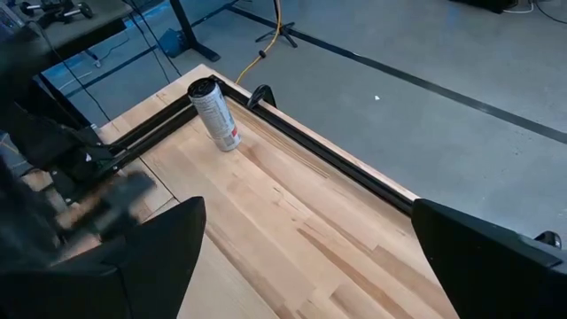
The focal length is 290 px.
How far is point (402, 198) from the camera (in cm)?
48.5
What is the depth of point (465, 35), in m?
2.166
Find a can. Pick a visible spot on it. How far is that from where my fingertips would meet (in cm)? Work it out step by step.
Where the fingertips would meet: pixel (316, 208), depth ~ 10.9 cm
Can: pixel (204, 91), depth ~ 52.2 cm
Forward = object depth - fingertip depth = 52.2 - 10.9 = 41.3 cm
Right of the fingertips ~ -16.5 cm
Down from the fingertips ~ -14.3 cm
Total distance = sqrt(forward**2 + right**2 + down**2) = sqrt(41.3**2 + (-16.5)**2 + (-14.3)**2) = 46.7 cm
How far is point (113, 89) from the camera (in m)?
2.496
